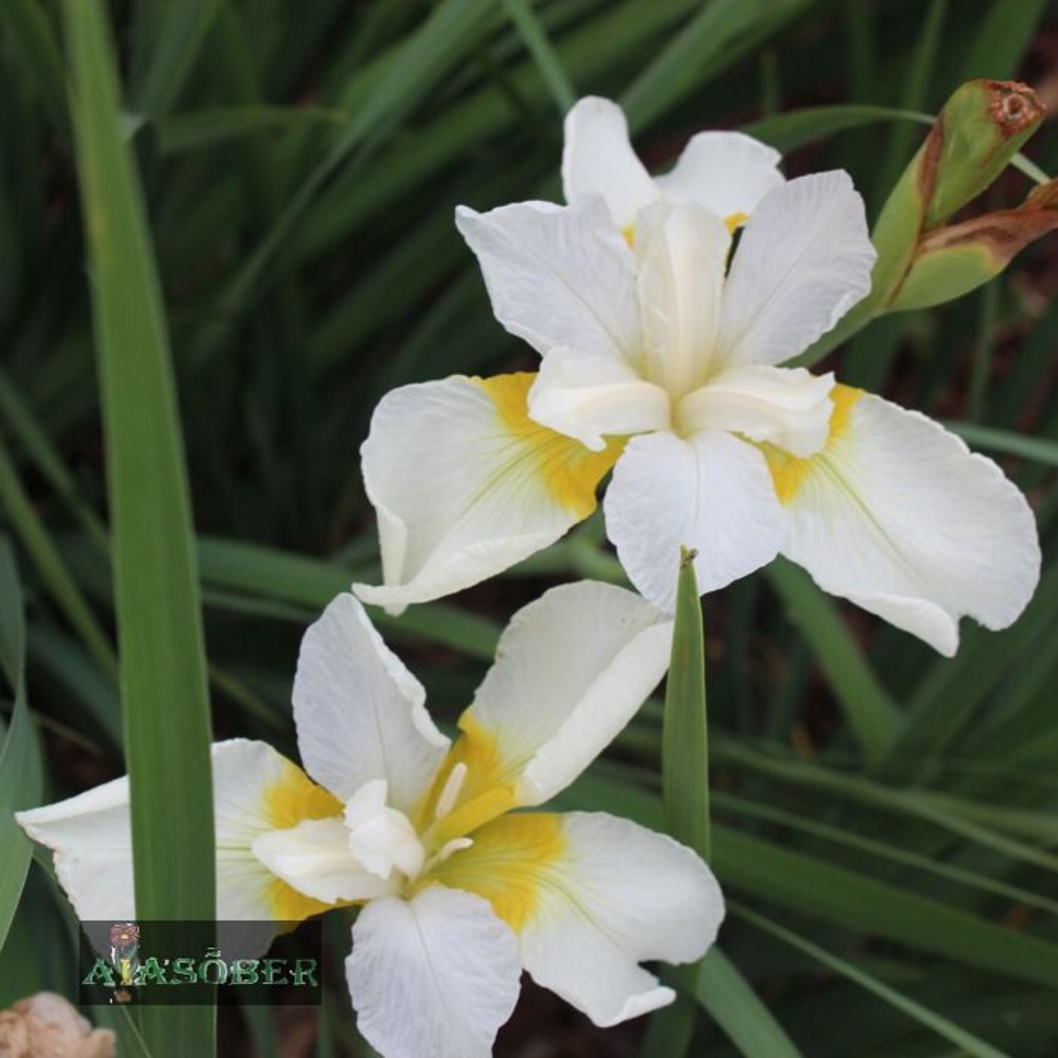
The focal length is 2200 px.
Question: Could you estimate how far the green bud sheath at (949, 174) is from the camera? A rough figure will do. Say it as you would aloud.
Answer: thirty-one centimetres

